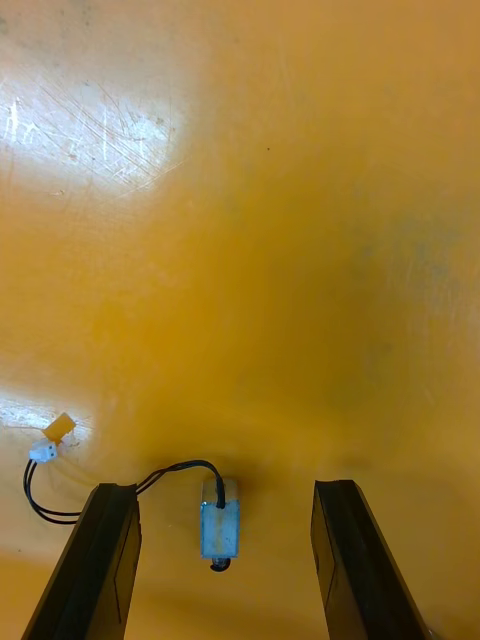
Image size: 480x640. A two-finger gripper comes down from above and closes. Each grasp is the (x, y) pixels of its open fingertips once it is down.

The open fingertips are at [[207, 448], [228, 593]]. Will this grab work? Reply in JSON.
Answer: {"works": false, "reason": "blocked"}

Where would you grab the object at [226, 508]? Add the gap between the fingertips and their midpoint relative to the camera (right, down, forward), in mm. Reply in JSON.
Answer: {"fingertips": [[166, 504], [275, 506]], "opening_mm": 33, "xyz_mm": [-3, 58, 117]}

